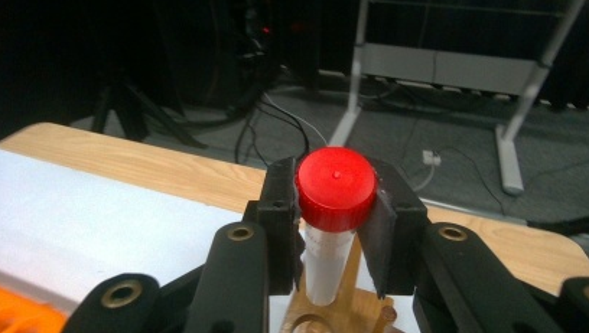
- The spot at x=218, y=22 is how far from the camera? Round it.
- 133 centimeters.
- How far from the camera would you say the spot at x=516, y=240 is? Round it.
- 34 centimeters.
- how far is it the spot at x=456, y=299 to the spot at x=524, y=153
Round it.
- 176 centimeters.
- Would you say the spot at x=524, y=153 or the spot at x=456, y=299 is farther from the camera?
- The spot at x=524, y=153.
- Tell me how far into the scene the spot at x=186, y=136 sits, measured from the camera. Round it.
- 149 centimeters.
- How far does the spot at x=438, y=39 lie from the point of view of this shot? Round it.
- 157 centimeters.
